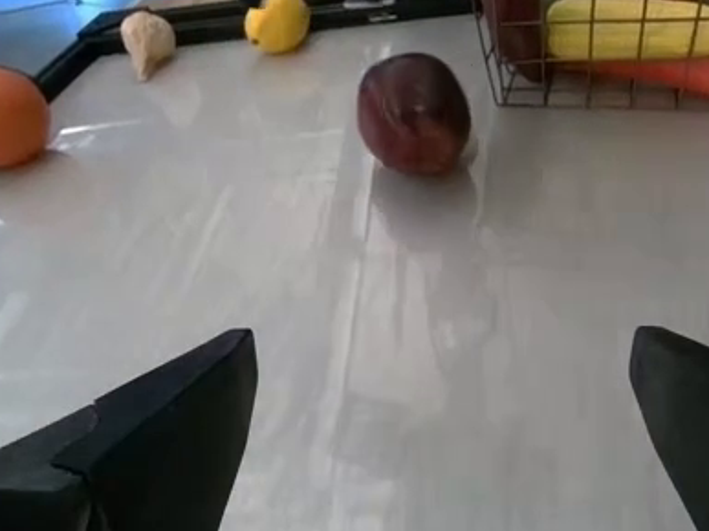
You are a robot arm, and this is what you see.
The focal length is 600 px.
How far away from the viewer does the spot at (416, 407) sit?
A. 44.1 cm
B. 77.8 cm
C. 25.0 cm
C. 25.0 cm
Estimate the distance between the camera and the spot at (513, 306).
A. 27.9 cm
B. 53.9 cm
A. 27.9 cm
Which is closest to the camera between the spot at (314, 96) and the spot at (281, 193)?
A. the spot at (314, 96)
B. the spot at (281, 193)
B. the spot at (281, 193)
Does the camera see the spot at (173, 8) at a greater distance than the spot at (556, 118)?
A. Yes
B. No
A. Yes
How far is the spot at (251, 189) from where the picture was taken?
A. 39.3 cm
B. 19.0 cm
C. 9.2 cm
A. 39.3 cm
